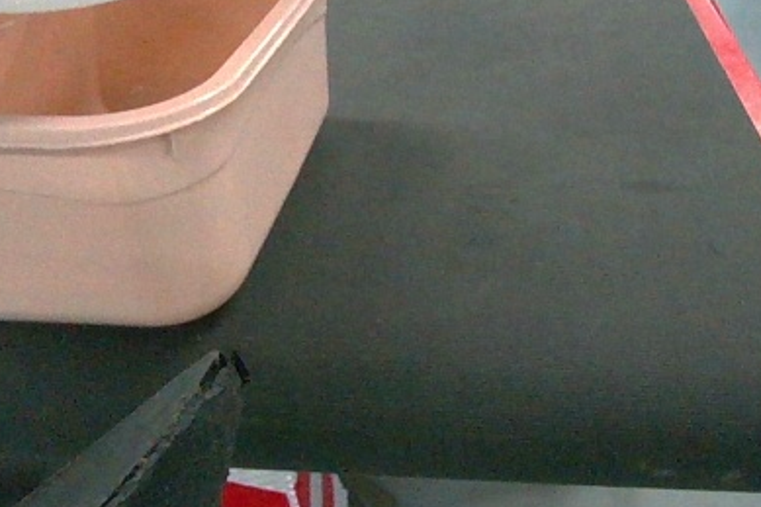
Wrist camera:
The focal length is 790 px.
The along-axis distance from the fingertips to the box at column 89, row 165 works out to 22.6 cm.
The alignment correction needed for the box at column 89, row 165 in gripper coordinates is 18.6 cm left and 9.1 cm down.
